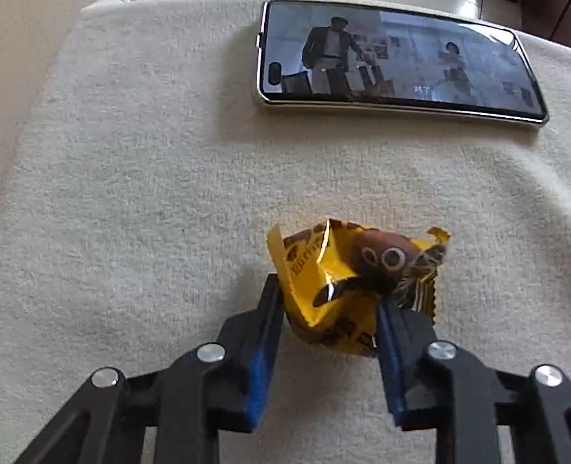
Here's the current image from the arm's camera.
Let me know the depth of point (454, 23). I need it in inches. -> Depth: 6.6 in.
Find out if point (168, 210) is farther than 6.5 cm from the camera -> Yep.
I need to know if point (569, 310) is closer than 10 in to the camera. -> Yep.
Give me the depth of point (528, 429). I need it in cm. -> 5.5 cm or so.
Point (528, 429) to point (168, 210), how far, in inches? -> The distance is about 5.7 in.
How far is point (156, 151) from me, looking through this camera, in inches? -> The camera is 6.1 in from point (156, 151).
